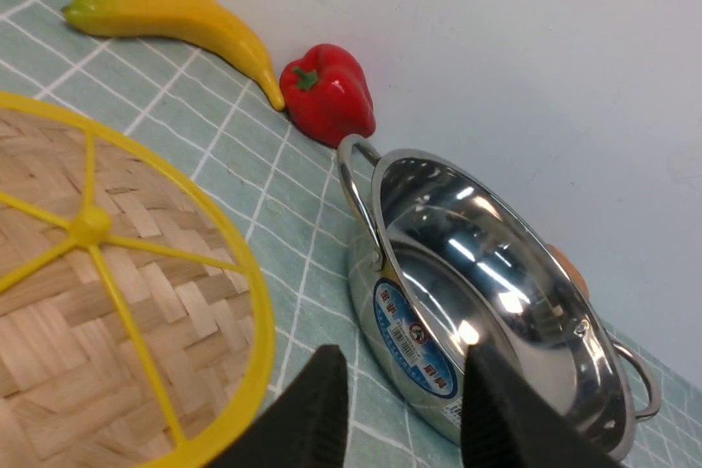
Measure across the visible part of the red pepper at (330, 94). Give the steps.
True size ~ 7.3 cm
Endpoints: (287, 109), (366, 83)
Apparent size = sqrt((366 - 287)**2 + (109 - 83)**2) = 83 px
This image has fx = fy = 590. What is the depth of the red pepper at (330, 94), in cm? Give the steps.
Distance from the camera = focal length * true size / apparent size = 590 * 7.3 / 83 = 51.9 cm
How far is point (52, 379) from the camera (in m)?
0.218
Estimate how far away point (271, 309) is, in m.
0.336
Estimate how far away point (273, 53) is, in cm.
53.8
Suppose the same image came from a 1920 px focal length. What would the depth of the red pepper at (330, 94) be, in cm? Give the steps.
Distance from the camera = focal length * true size / apparent size = 1920 * 7.3 / 83 = 168.9 cm
